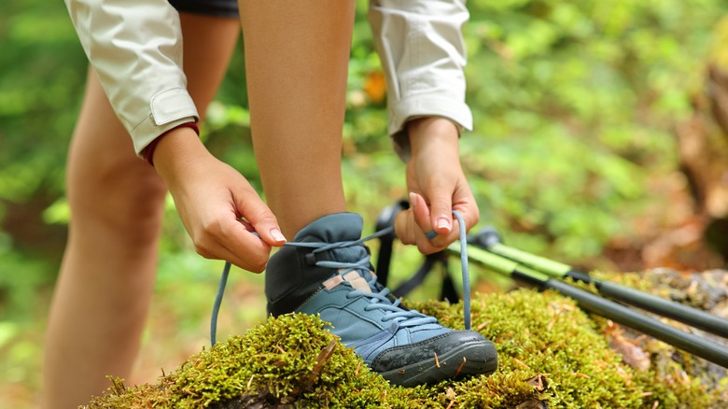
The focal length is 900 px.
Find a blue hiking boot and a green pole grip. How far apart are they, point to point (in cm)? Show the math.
Blue hiking boot: pixel (368, 308), depth: about 88.9 cm
Green pole grip: pixel (531, 260), depth: about 112.6 cm
Offset across the image: about 20.7 cm
Depth offset = 112.6 - 88.9 = 23.7 cm
Total distance = sqrt(offset across the image^2 + depth offset^2) = sqrt(20.7^2 + 23.7^2) = 31.5 cm
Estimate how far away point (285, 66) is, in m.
0.876
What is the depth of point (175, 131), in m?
0.836
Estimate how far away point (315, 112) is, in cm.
88.7
